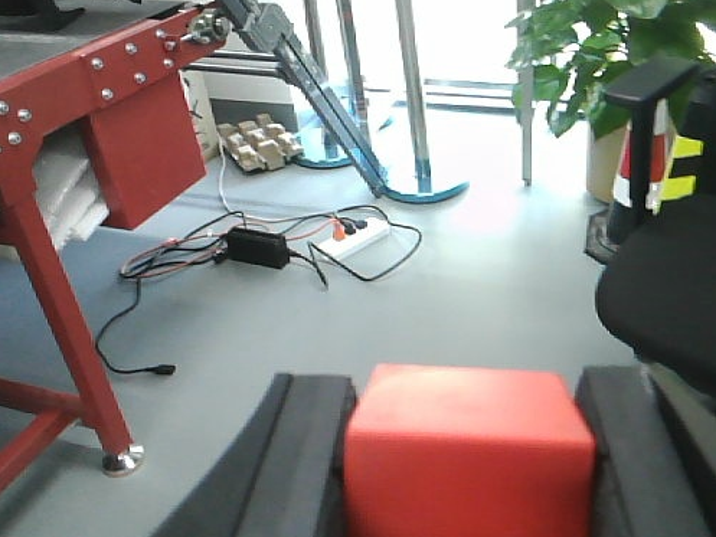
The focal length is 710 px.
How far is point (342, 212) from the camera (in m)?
2.145
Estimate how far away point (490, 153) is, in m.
2.449
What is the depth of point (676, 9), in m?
1.595
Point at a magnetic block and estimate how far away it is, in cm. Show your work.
Pixel: (468, 459)
Edge pixels: (345, 478), (591, 478)
Span in pixels = 591 - 345 = 246 px
Real span ~ 3.0 cm
Depth = focal length * real span / span in pixels = 710 * 3.0 / 246 = 8.7 cm
